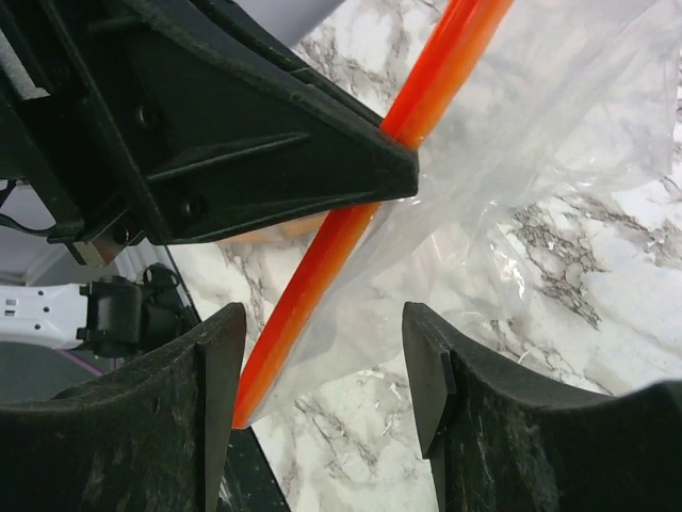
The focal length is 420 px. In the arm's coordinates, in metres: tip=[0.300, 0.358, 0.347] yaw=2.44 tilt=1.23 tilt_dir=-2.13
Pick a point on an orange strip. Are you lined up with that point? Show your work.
Orange strip: at (463, 34)
Going straight down, the gripper lands at: (447, 365)
Gap right in the picture ≈ 0.058 m
Gap up in the picture ≈ 0.063 m
Picture right, in the arm's axes = (cos(yaw), sin(yaw)) = (cos(2.44), sin(2.44)) = (-0.764, 0.645)
Picture up, in the arm's axes = (-sin(yaw), cos(yaw)) = (-0.645, -0.764)
Move = gap right × picture right + gap up × picture up = 0.058 × (-0.764, 0.645) + 0.063 × (-0.645, -0.764) = (-0.085, -0.011) m
New position = tip + move = (0.300, 0.358) + (-0.085, -0.011) = (0.215, 0.347) m
Distance to move = √((-0.085)² + (-0.011)²) = 0.086 m
Lined up (within 0.02 m)? 0.086 ≥ 0.02, so no
